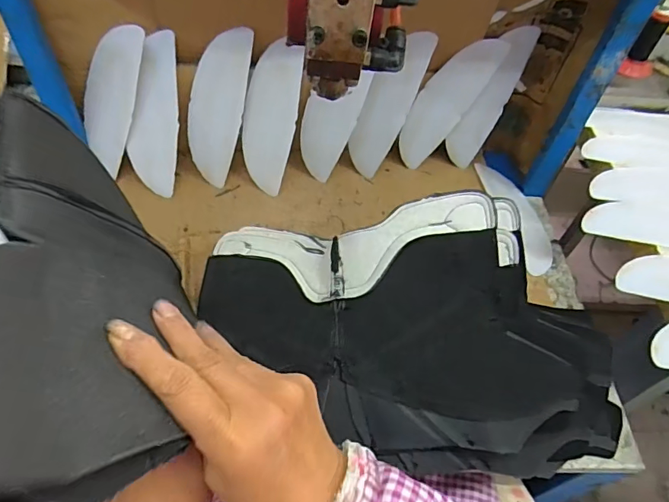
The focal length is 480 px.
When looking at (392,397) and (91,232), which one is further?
(392,397)

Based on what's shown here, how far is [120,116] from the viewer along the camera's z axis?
1.920 ft

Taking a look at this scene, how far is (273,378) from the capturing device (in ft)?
0.865

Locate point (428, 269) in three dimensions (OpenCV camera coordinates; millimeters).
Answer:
(82, 16, 416)

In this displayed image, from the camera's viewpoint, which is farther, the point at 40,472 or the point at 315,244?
the point at 315,244

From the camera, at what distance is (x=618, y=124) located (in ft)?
2.344

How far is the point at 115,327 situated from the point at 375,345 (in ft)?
0.735

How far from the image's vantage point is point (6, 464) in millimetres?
152

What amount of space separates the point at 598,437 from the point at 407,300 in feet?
0.822

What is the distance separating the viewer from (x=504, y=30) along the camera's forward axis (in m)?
0.605

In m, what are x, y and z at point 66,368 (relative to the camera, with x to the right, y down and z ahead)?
(-0.112, 0.049, 0.199)

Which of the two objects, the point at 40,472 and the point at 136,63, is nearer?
the point at 40,472

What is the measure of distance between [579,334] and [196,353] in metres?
0.407

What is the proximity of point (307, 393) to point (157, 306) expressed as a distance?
0.333 feet

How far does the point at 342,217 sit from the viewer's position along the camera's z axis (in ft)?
2.014

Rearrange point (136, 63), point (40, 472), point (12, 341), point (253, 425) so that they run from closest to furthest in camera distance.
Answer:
point (40, 472)
point (12, 341)
point (253, 425)
point (136, 63)

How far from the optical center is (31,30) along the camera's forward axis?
0.503 meters

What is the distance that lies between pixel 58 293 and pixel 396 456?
0.288 meters

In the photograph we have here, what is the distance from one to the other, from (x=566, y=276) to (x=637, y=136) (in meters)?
0.250

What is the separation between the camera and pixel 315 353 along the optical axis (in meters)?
0.393

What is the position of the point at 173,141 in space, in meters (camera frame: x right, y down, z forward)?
(-0.202, -0.137, 0.598)

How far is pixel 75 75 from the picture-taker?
22.66 inches

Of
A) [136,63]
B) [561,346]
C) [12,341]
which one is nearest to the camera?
[12,341]
